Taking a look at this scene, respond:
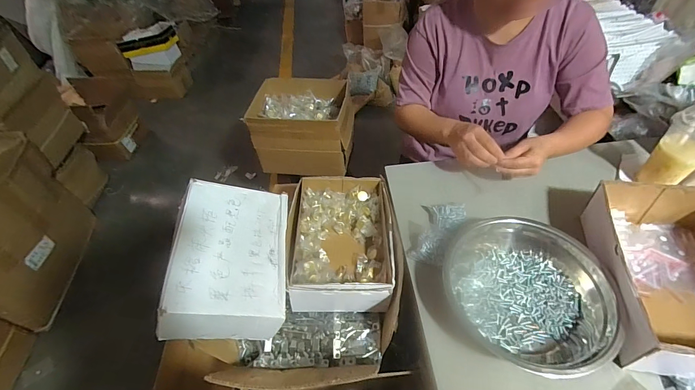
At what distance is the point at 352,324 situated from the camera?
2.188 feet

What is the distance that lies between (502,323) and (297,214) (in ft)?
1.417

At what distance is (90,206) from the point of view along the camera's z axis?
1672 millimetres

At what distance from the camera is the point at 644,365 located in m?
0.485

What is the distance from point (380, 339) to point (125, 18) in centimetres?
245.1

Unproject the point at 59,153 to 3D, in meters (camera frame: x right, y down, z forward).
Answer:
(-1.281, -0.185, 1.472)

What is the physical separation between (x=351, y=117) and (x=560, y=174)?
2.093 ft

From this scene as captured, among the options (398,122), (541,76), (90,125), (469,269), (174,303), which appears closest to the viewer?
(174,303)

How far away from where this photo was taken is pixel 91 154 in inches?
65.93

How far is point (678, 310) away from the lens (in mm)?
524

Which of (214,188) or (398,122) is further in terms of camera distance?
(398,122)

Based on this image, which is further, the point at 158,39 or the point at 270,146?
the point at 158,39

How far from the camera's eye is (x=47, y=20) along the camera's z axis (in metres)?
1.972

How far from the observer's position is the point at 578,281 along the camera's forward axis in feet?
1.847

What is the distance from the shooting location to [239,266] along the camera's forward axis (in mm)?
587

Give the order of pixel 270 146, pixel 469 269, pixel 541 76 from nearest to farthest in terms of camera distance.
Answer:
pixel 469 269, pixel 541 76, pixel 270 146

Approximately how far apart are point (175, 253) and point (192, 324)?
119 millimetres

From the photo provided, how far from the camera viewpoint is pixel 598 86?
716 mm

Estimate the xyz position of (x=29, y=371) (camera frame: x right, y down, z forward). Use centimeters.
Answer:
(-120.5, 66.9, 125.1)

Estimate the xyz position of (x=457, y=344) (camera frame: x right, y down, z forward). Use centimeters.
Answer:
(17.3, 23.5, 51.9)

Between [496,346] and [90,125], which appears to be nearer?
[496,346]

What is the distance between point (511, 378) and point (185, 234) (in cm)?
57.4

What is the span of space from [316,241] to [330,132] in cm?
40.9
